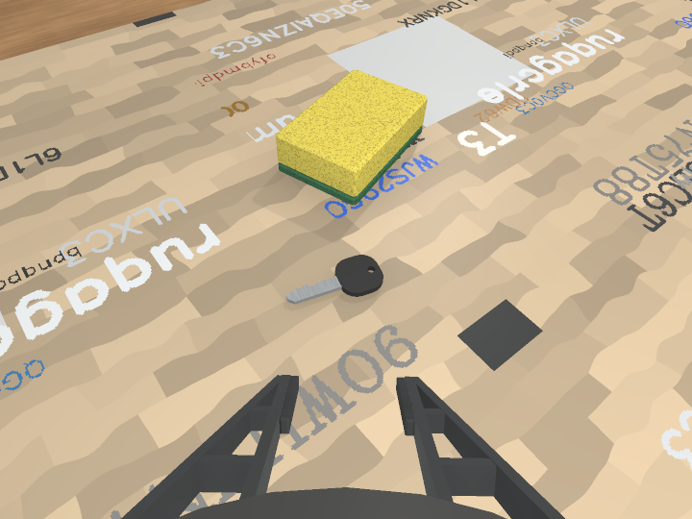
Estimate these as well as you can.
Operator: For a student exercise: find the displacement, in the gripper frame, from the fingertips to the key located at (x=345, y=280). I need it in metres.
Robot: 0.002 m left, 0.001 m up and 0.119 m forward, gripper frame.
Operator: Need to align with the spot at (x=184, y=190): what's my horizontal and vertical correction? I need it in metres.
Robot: Move the gripper 0.097 m left and 0.043 m up.
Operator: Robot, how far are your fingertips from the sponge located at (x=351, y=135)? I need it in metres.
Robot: About 0.184 m.
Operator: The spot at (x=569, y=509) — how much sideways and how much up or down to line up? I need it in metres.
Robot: 0.086 m right and 0.072 m down, then it's aligned.
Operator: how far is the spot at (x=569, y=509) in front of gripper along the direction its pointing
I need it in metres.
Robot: 0.042 m forward.
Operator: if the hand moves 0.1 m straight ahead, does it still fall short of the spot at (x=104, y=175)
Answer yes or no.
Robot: Yes
